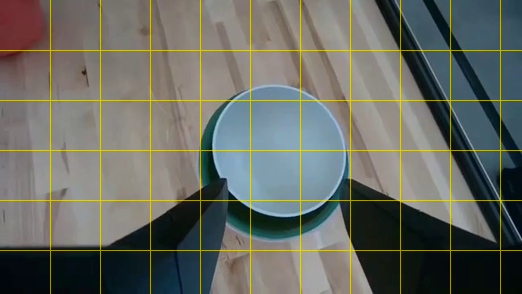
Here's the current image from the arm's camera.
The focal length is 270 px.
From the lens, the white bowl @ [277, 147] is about 0.315m away.
